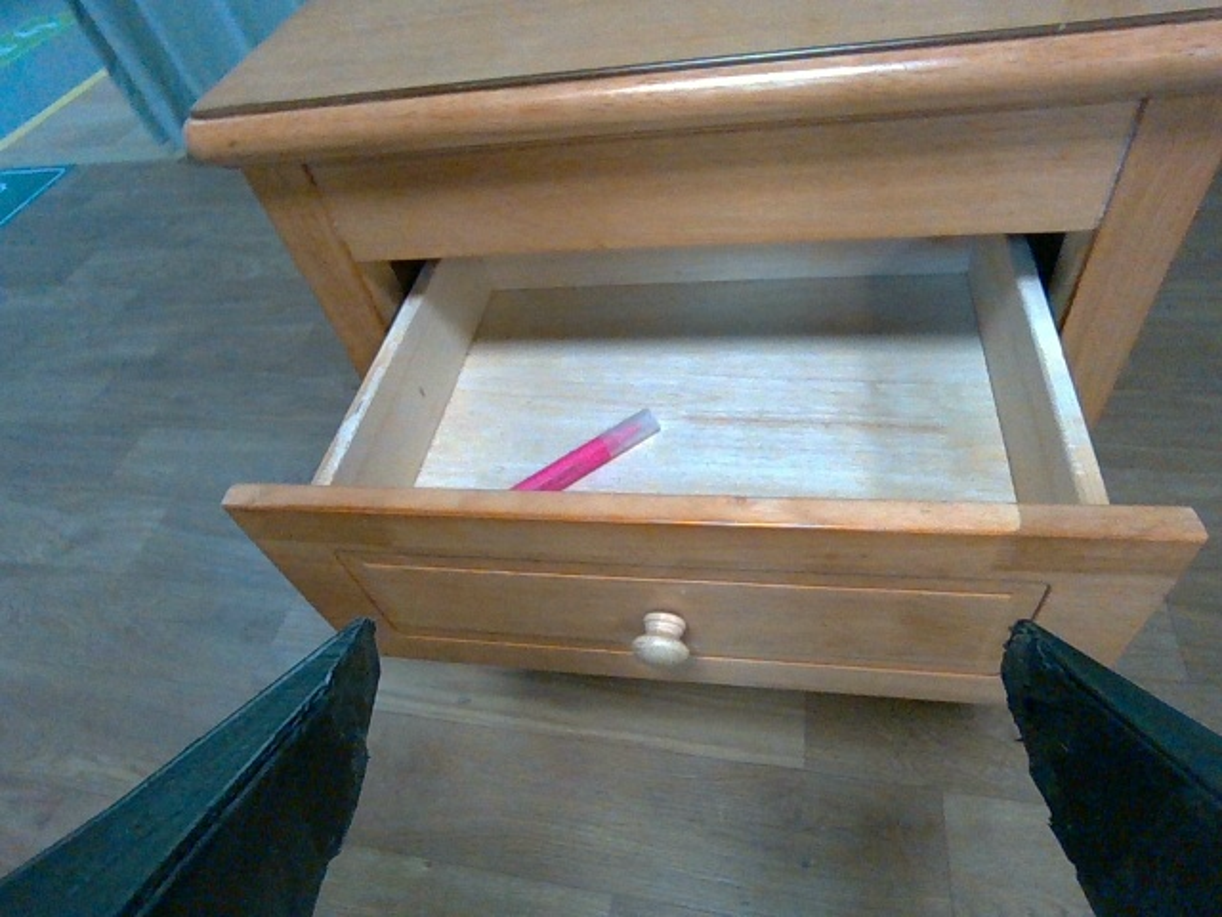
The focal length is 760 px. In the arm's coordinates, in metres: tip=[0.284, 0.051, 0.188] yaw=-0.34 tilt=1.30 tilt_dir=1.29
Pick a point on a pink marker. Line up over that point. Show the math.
Pink marker: pixel (583, 451)
Where the gripper would land: below the picture
Error right in the picture ≈ -0.066 m
Error up in the picture ≈ 0.256 m
Picture right, in the arm's axes = (cos(yaw), sin(yaw)) = (cos(-0.34), sin(-0.34)) = (0.943, -0.333)
Picture up, in the arm's axes = (-sin(yaw), cos(yaw)) = (0.333, 0.943)
Move = error right × picture right + error up × picture up = -0.066 × (0.943, -0.333) + 0.256 × (0.333, 0.943) = (0.023, 0.263) m
Goal = tip + move = (0.284, 0.051) + (0.023, 0.263) = (0.307, 0.314) m
Length of the move = √(0.023² + 0.263²) = 0.264 m
Lined up to begin with (within 0.02 m)? 0.264 ≥ 0.02, so no
